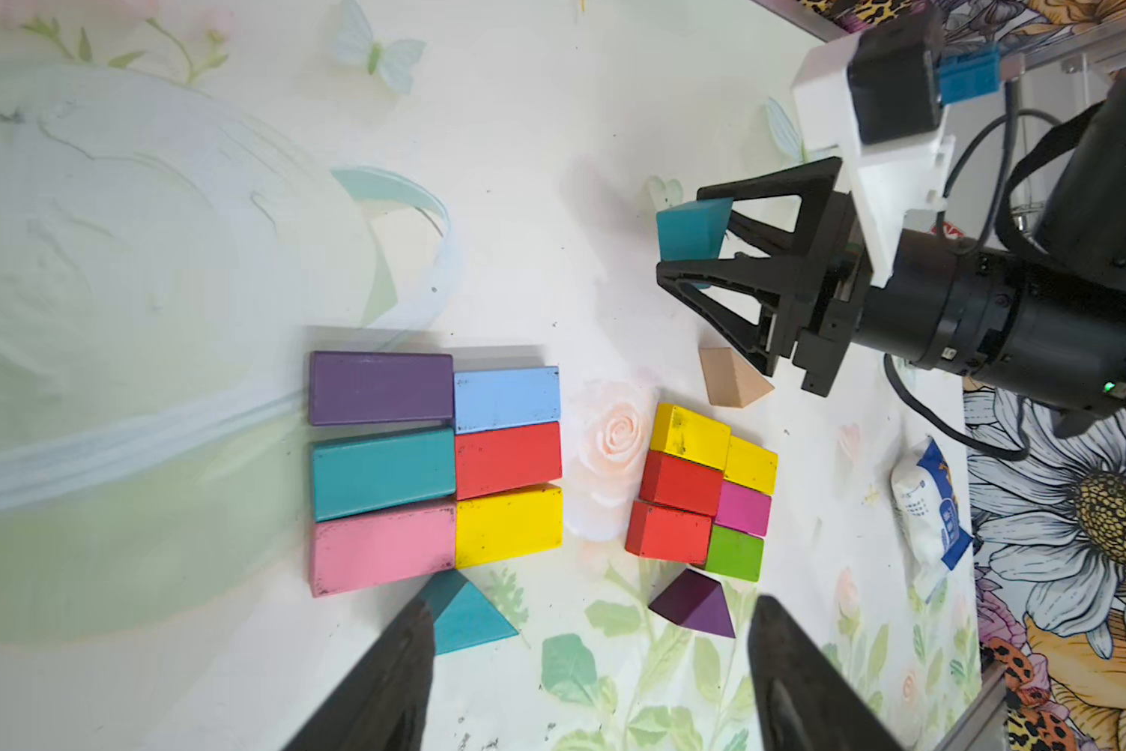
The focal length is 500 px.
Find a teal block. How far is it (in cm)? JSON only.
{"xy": [375, 473], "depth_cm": 22.1}
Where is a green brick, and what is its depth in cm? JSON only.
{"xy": [735, 551], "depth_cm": 36.0}
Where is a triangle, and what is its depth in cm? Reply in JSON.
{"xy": [690, 600], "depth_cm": 32.2}
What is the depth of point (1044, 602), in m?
0.669
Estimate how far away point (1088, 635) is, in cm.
64.0
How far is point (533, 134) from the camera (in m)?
0.297
